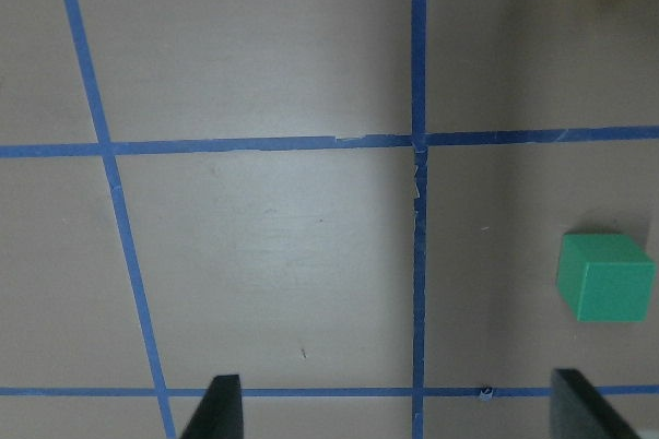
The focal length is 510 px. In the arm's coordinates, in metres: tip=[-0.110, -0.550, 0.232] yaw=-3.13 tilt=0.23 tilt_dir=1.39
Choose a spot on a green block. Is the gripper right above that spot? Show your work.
Green block: pixel (605, 271)
Where the gripper would land: (383, 171)
Error right in the image ≈ 0.155 m
Error up in the image ≈ -0.062 m
Image right, in the arm's axes = (cos(yaw), sin(yaw)) = (cos(-3.13), sin(-3.13)) = (-1.000, -0.012)
Image up, in the arm's axes = (-sin(yaw), cos(yaw)) = (0.012, -1.000)
Move = error right × image right + error up × image up = 0.155 × (-1.000, -0.012) + (-0.062) × (0.012, -1.000) = (-0.156, 0.060) m
Goal = tip + move = (-0.110, -0.550) + (-0.156, 0.060) = (-0.266, -0.490) m
Distance to move = √((-0.156)² + 0.060²) = 0.167 m
Lined up (within 0.02 m)? 0.167 ≥ 0.02, so no
